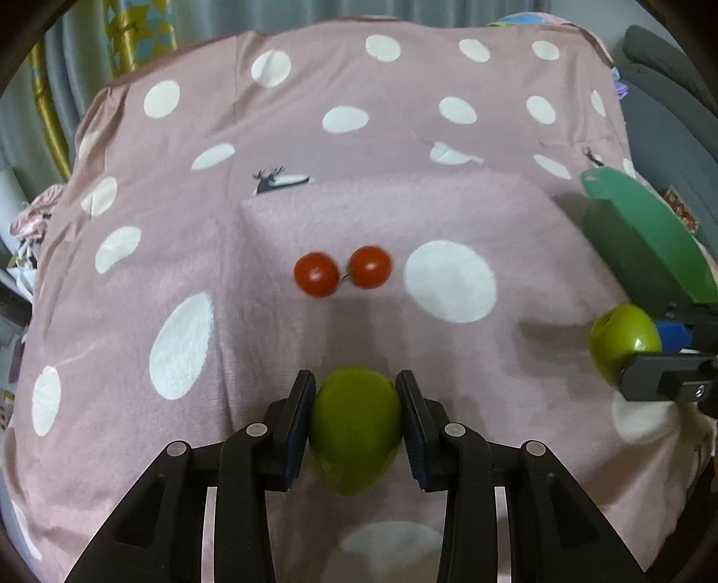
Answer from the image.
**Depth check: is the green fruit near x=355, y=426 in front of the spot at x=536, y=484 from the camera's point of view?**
nope

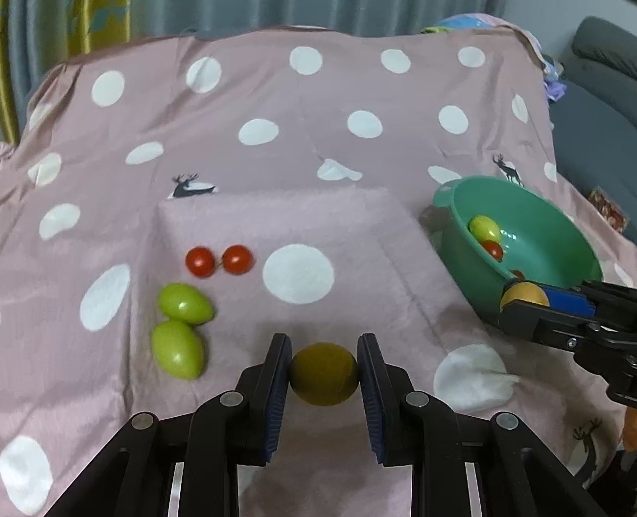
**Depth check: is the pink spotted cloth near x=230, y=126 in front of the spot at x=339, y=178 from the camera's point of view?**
nope

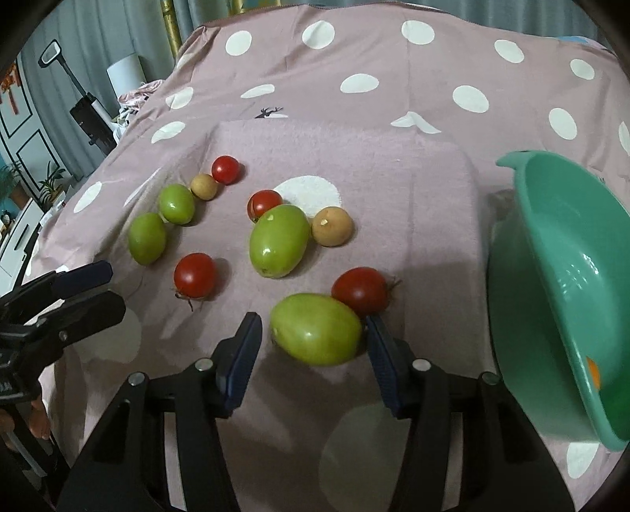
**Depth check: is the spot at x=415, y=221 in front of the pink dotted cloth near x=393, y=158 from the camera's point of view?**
yep

